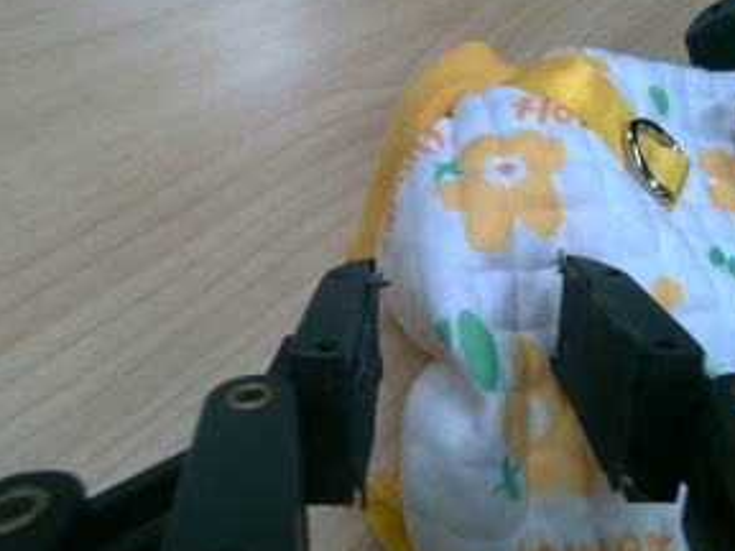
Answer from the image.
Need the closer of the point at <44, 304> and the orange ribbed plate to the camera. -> can't see any orange ribbed plate
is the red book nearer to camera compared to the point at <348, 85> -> not visible
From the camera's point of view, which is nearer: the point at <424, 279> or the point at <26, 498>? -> the point at <26, 498>
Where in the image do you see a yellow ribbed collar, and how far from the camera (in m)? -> <424, 121>, 0.13 m
